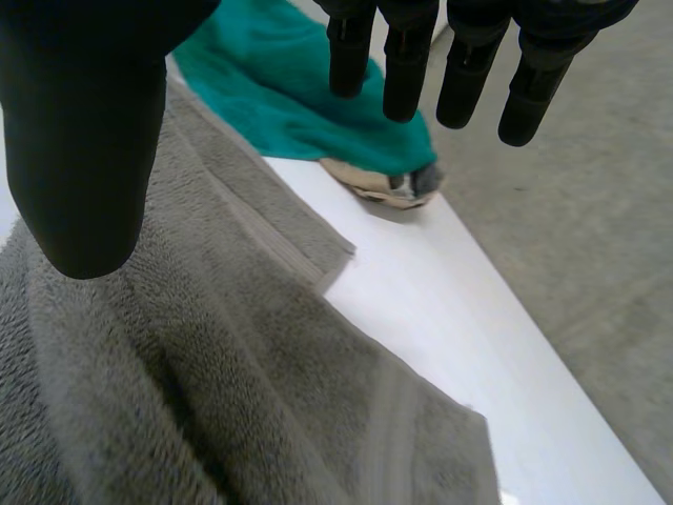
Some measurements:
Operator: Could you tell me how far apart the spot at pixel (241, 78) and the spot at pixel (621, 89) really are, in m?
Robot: 0.451 m
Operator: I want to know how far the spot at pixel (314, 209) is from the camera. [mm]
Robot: 399 mm
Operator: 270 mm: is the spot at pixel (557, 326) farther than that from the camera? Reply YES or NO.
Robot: YES
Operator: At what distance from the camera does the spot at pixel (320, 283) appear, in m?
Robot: 0.346 m
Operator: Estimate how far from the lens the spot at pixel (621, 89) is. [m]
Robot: 0.492 m
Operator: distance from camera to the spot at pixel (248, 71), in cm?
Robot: 47.3 cm
